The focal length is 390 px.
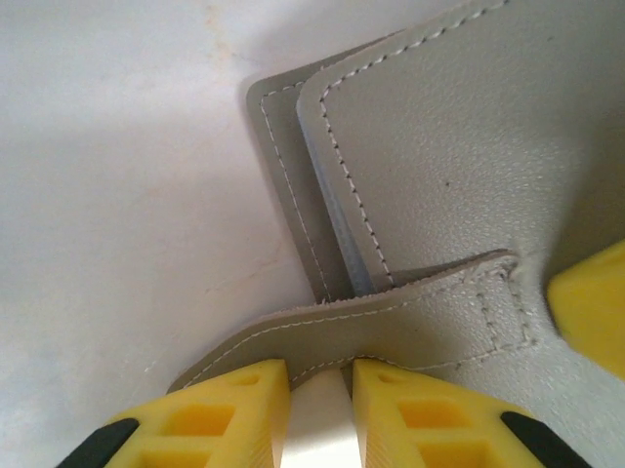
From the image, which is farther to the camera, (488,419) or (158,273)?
(158,273)

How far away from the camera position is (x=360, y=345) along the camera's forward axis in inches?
3.16

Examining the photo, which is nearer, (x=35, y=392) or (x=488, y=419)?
(x=488, y=419)

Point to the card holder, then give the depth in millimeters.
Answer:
(439, 146), 76 millimeters

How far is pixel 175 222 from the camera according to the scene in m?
0.082

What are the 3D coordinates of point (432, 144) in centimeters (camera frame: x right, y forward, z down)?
(2.4, 7.6, -1.8)

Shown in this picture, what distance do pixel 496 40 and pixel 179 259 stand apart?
0.079m

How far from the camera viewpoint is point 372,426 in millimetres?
67

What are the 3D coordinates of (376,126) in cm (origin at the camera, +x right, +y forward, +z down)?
(1.2, 7.5, -2.1)

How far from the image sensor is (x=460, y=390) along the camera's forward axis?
0.233ft

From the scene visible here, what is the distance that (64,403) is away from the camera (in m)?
0.086

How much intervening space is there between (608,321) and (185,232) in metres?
0.079

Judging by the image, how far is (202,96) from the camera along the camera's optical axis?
0.078m

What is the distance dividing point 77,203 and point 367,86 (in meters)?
0.064

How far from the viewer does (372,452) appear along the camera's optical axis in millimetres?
69

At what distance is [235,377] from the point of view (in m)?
0.078
